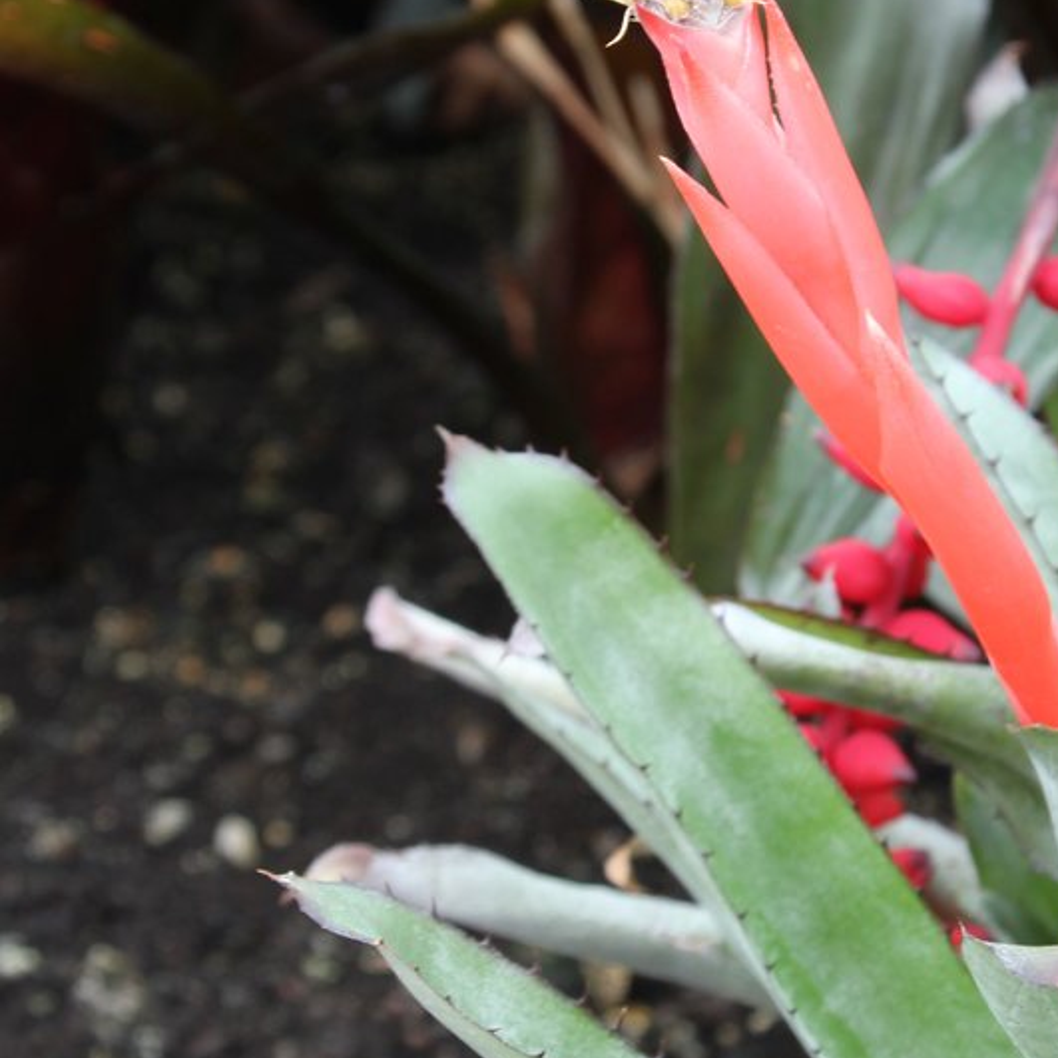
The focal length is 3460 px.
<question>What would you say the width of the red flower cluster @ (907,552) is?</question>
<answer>5.4 cm</answer>
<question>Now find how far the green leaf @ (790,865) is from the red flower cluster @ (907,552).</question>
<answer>7.4 cm</answer>
